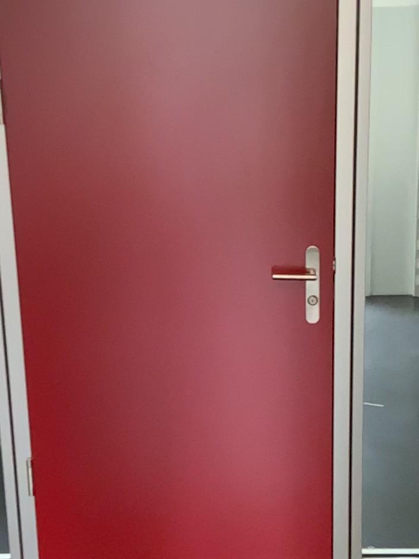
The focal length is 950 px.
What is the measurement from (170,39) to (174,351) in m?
0.90

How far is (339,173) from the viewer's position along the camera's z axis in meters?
2.68

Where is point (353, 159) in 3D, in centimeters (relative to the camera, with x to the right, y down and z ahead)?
(40, -33, 266)

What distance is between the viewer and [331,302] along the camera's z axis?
9.05 feet

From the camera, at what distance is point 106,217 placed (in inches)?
109

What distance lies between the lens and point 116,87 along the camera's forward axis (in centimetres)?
269

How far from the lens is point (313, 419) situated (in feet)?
9.37

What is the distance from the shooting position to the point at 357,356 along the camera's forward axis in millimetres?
2789

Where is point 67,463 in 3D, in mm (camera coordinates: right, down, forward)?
(-441, 571, 2913)

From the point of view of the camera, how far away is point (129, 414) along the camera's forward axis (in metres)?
2.87

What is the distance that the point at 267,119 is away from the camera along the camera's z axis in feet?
8.85

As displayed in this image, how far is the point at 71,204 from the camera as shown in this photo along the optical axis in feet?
9.09

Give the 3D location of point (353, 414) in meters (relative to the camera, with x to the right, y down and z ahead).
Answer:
(0.43, 0.40, 2.79)
